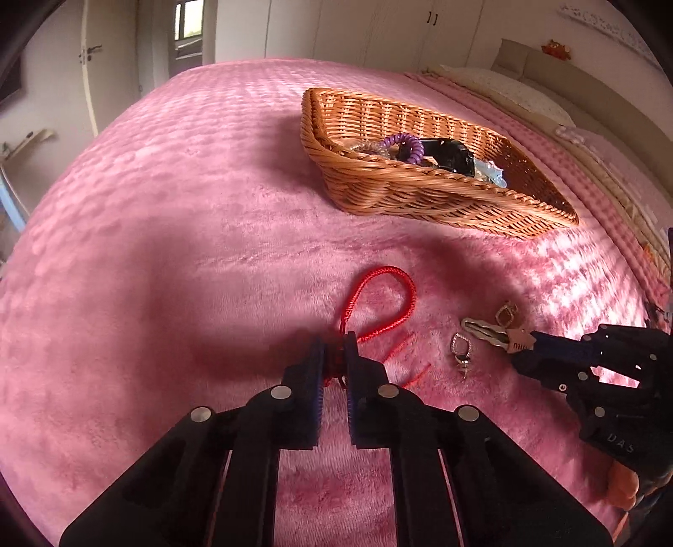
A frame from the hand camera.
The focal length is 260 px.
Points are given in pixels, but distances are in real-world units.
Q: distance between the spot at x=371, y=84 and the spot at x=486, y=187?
Best guess: 66.5 centimeters.
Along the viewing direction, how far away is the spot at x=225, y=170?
Somewhere near 20.4 centimeters.
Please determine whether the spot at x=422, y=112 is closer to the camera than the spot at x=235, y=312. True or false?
False.
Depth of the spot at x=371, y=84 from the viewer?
Close to 58.9 centimeters.
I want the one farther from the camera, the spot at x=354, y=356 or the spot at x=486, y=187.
The spot at x=486, y=187 is more distant.
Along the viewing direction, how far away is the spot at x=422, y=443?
Depth: 5.6 centimeters.
